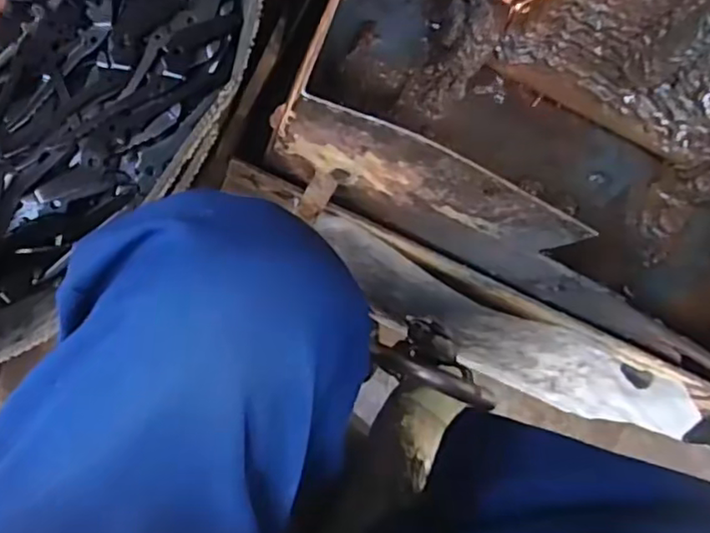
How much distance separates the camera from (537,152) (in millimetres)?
513

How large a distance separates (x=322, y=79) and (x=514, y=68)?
14.3 cm

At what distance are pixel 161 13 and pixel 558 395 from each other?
0.468 metres

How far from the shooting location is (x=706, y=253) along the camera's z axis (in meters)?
0.541

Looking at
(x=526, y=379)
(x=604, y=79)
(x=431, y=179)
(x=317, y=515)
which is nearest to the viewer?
(x=431, y=179)

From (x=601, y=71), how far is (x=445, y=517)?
362mm

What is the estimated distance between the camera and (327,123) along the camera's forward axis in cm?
31.2

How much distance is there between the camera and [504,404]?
1.312 metres

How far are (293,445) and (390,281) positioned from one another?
23.7cm

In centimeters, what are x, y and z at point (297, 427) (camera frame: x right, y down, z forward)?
(-2.4, 6.2, 25.0)

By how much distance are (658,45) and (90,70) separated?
1.201ft

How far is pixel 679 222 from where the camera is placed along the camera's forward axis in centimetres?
52.1

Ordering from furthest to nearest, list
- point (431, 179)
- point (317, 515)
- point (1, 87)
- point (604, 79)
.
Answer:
point (317, 515)
point (604, 79)
point (1, 87)
point (431, 179)

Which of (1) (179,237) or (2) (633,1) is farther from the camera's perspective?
(2) (633,1)

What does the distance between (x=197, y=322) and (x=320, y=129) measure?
139 mm

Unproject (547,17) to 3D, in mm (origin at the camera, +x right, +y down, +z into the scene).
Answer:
(127, -169, 423)

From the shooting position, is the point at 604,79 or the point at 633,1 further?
the point at 604,79

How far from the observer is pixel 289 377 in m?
0.237

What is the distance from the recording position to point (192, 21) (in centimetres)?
39.2

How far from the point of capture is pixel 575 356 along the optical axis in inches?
20.54

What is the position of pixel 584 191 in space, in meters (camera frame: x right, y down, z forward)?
(0.176, -0.062, 0.516)

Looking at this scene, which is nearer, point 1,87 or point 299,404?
point 299,404

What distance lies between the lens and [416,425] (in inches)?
27.64
